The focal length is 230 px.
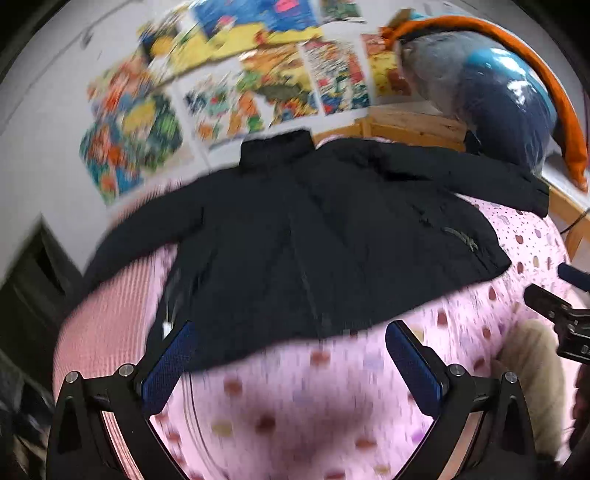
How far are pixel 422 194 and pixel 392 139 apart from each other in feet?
2.02

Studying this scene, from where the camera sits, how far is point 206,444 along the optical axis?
133mm

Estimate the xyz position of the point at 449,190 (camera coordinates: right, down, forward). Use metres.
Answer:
(0.284, -0.120, 0.325)

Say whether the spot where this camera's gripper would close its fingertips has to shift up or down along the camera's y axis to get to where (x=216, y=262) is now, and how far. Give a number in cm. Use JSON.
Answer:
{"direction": "up", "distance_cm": 2.8}

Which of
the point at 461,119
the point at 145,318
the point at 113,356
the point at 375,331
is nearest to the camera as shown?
the point at 375,331

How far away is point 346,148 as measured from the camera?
551 millimetres

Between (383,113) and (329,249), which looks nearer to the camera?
(329,249)

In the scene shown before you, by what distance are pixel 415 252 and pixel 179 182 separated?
654 mm

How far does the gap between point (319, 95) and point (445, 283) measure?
0.95 meters

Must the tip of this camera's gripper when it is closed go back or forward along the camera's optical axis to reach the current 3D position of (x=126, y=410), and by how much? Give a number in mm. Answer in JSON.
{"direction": "back", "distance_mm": 88}

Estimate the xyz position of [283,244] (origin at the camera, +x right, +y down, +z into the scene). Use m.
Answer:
(-0.011, -0.017, 0.291)

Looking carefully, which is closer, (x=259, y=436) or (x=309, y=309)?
(x=259, y=436)

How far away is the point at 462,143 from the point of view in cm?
46.0

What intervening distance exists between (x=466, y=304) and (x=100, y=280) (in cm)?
56.3

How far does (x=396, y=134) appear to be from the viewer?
737 mm

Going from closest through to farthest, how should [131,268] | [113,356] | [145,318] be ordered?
[113,356] → [145,318] → [131,268]

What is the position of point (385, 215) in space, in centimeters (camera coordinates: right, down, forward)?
(12.6, -5.6, 28.4)

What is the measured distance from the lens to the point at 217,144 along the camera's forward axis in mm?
820

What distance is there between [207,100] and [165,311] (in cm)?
85.2

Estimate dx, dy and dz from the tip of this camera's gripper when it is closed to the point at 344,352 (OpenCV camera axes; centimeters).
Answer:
(4.6, 4.7, 5.0)

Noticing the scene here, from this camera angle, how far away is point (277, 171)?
0.61 metres

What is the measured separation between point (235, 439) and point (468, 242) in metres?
0.34

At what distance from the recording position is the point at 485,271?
194mm

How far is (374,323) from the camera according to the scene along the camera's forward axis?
0.19 meters

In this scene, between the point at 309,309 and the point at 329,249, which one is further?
the point at 329,249

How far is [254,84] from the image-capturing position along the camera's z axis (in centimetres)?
71.4

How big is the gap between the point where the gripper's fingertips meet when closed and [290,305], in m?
0.09
